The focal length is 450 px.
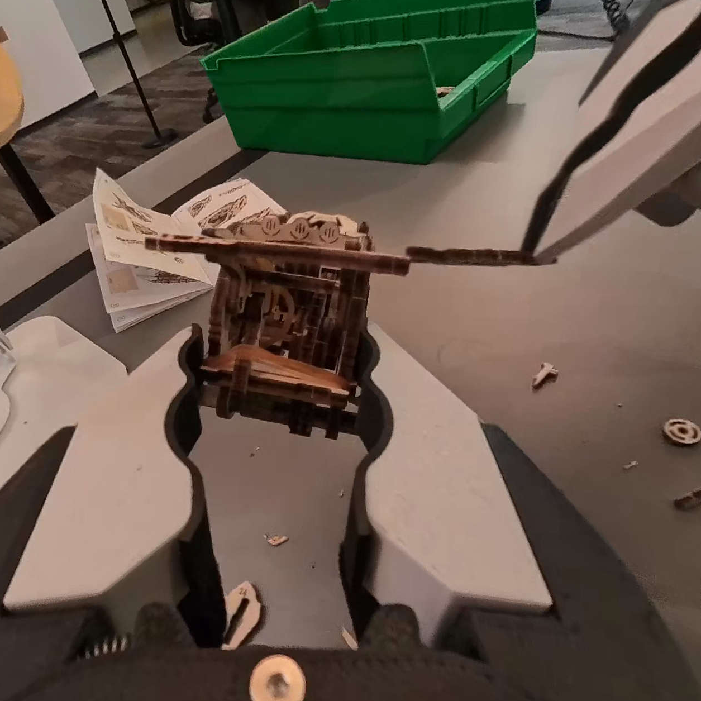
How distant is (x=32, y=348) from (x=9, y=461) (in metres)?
0.118

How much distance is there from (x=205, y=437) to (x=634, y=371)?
231 millimetres

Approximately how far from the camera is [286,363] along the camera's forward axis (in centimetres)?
12.4

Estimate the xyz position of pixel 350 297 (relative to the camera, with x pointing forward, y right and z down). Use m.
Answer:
(0.125, -0.001, -0.014)

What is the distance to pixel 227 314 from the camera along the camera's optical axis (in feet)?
0.408

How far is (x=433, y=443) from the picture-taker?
9.0cm

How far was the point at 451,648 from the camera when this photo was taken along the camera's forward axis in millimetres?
64

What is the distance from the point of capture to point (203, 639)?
0.175 metres

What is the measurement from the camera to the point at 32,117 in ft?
12.076

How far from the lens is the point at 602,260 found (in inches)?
12.63

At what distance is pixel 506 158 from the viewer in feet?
1.447

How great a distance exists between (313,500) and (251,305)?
0.416 ft

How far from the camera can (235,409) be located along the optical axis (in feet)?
0.402

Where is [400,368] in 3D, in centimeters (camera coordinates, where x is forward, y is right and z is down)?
(11.3, 1.1, 0.5)

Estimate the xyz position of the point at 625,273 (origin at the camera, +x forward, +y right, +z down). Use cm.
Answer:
(30.9, 16.3, -4.5)
